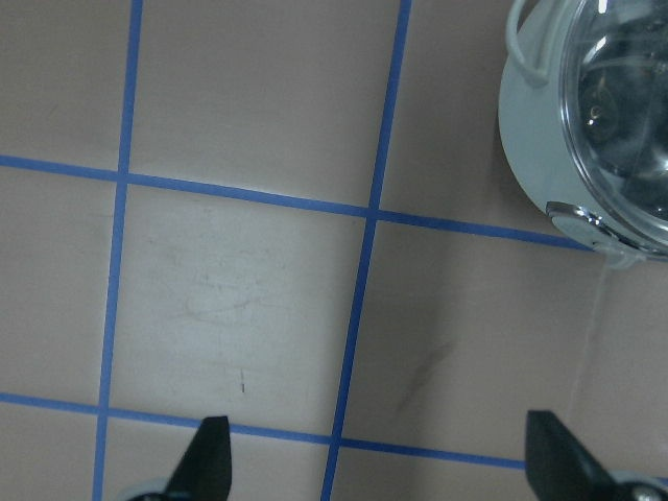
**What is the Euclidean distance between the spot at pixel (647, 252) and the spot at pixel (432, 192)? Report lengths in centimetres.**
18.5

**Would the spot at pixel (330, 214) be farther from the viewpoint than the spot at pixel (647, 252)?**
yes

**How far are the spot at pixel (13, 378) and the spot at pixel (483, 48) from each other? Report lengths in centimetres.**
56.5

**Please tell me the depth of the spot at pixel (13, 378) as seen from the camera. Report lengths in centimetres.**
48.9

